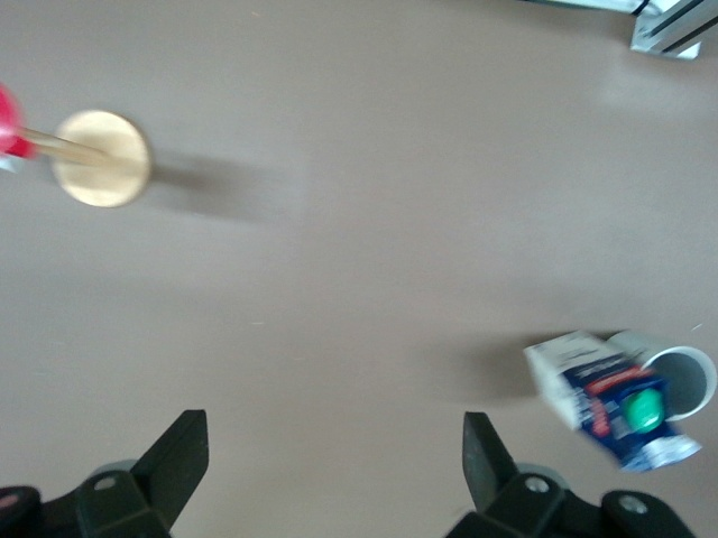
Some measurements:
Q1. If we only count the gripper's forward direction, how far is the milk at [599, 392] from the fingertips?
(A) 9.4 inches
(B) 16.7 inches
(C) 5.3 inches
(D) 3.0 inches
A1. (A)

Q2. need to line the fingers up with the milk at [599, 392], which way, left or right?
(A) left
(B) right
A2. (B)

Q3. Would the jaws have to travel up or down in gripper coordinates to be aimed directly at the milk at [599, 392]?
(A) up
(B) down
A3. (B)

